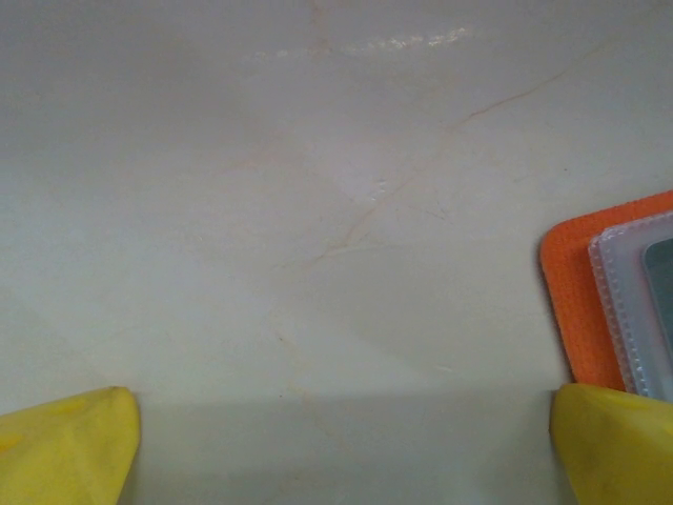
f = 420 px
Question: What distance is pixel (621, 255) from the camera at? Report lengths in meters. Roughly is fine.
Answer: 0.09 meters, roughly.

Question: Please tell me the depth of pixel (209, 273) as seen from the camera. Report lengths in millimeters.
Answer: About 94 millimeters.

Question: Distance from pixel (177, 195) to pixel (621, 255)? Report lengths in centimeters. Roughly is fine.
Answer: That's roughly 10 centimeters.

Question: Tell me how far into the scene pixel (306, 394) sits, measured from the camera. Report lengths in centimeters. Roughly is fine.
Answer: It's about 9 centimeters away.

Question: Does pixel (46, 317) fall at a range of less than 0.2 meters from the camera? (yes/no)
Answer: yes

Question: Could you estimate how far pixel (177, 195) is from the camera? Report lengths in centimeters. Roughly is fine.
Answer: 9 centimeters from the camera.

